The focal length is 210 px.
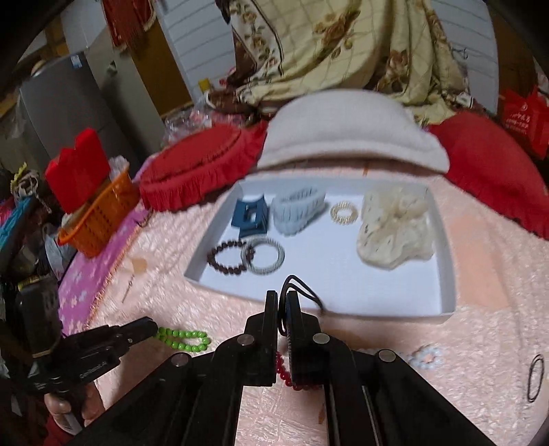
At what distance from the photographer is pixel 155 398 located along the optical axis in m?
0.045

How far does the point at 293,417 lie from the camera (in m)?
0.157

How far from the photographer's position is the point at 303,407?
16.2 cm

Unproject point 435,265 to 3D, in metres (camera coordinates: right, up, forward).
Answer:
(0.202, -0.028, 0.212)

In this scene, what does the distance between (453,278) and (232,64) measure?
125.1 cm

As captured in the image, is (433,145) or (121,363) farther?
(433,145)

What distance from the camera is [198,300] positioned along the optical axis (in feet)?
0.901

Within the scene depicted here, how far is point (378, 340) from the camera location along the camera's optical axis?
18.6 centimetres

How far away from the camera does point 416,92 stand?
0.545 m

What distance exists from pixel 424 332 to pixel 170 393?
0.235 meters

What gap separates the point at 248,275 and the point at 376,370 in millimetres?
231

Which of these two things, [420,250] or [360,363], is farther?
[420,250]

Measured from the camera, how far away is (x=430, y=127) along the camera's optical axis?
1.313 ft

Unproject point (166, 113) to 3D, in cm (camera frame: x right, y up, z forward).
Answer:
(-75.5, 89.1, 110.3)

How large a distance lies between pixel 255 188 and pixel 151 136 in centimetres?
151.0

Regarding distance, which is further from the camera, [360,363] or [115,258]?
[115,258]

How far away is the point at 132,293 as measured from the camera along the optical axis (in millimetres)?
317

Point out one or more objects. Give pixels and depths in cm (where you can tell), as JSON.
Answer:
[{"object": "cream fabric scrunchie", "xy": [395, 233], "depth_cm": 22.1}, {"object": "beige cushion", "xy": [343, 137], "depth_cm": 33.2}, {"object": "green bead bracelet", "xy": [185, 338]}, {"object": "brown bead bracelet", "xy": [225, 257]}, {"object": "shallow white cardboard tray", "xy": [443, 261], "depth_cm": 20.1}]
